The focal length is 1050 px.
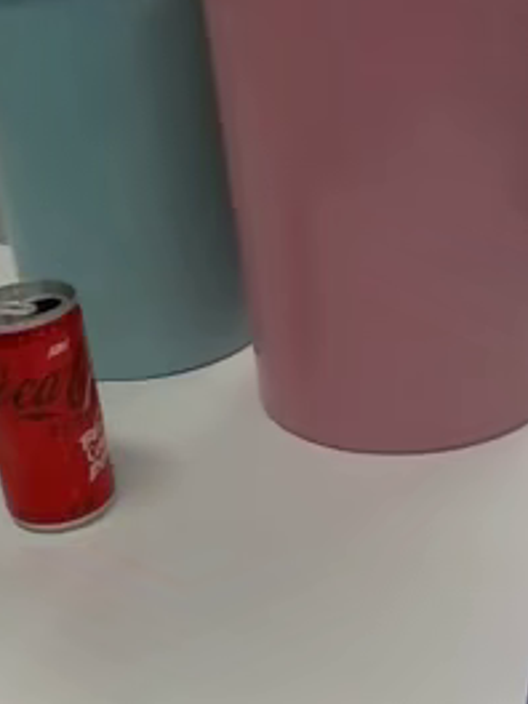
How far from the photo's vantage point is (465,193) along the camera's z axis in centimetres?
44.2

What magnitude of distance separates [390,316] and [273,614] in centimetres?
14.2

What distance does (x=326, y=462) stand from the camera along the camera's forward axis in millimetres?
498

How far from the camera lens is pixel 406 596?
1.330 ft

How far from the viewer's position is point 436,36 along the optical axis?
411 mm

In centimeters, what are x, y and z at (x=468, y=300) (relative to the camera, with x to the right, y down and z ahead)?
(8.6, -2.2, 46.4)

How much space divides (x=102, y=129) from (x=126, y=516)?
198 millimetres

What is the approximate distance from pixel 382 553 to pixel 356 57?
197mm

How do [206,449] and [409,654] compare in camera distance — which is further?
[206,449]

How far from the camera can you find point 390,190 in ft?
1.441

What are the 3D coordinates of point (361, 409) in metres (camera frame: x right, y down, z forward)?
(0.044, 0.027, 0.491)

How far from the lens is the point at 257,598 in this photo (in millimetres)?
413

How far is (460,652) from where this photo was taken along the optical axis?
376 mm

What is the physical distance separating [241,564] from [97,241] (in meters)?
0.210

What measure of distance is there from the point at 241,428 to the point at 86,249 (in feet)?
0.424

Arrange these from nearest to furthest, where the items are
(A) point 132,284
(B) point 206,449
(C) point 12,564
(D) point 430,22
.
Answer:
(D) point 430,22
(C) point 12,564
(B) point 206,449
(A) point 132,284

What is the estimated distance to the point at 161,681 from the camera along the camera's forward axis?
37.4 centimetres

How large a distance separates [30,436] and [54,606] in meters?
0.074

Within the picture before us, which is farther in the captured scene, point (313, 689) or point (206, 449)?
point (206, 449)

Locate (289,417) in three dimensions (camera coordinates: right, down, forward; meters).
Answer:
(0.011, 0.033, 0.522)

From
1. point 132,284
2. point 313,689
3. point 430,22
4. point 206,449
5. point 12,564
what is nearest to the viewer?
point 313,689

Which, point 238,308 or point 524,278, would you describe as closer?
point 524,278

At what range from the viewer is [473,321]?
469 mm
